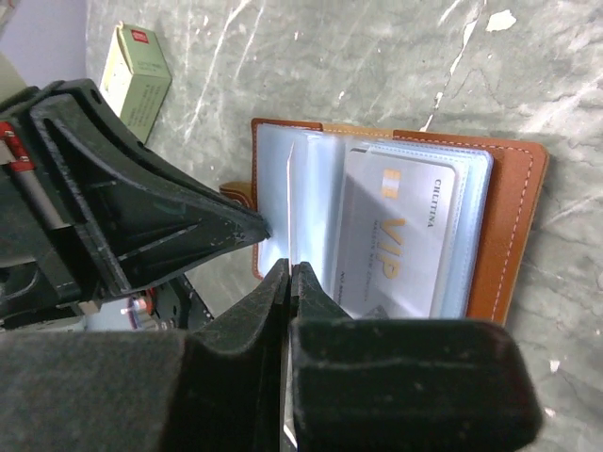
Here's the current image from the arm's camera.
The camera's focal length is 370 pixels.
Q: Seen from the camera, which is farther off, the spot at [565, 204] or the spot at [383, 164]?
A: spot at [383, 164]
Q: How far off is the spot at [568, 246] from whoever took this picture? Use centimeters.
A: 11.7
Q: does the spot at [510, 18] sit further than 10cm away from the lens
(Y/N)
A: Y
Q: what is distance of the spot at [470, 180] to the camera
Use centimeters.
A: 12.3
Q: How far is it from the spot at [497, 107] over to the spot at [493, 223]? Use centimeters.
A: 4.1
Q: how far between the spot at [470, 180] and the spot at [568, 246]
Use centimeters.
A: 3.7
